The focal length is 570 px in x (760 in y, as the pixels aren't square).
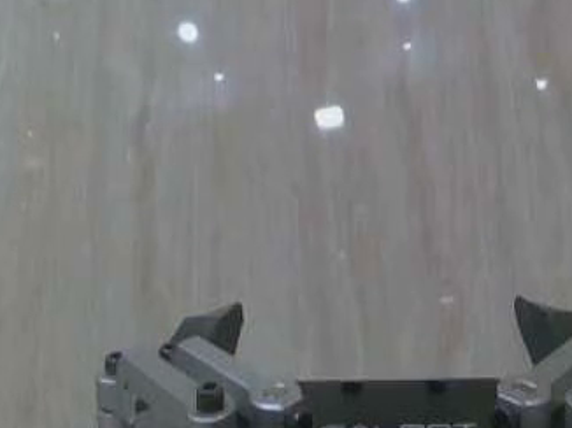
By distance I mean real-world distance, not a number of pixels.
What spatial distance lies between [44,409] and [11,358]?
0.084 m

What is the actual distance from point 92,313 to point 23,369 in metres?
0.113

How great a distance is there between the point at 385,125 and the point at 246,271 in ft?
0.841

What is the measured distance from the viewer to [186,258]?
2.822ft

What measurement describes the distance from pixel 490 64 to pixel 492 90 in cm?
3.2

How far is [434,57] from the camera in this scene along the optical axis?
82.0cm

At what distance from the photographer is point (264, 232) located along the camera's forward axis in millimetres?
838

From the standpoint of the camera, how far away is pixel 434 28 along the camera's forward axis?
0.829 m

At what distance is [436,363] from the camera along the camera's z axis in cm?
73.5

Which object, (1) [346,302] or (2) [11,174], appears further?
(2) [11,174]

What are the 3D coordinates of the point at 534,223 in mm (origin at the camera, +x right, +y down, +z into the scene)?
(337, 10, 736)

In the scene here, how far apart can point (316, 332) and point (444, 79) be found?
1.088ft

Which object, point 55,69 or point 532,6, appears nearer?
point 532,6

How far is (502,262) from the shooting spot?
2.425 feet

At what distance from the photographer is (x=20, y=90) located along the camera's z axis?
3.262 feet

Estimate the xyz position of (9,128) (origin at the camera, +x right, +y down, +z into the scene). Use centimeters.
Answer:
(-45.2, -10.9, 98.6)

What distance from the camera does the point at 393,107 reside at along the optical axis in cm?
82.3

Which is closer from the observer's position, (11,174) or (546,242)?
(546,242)

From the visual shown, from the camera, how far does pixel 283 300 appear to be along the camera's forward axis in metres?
0.811

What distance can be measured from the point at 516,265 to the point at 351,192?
0.242 meters

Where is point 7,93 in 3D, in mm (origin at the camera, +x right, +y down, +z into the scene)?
(-464, -155, 1000)
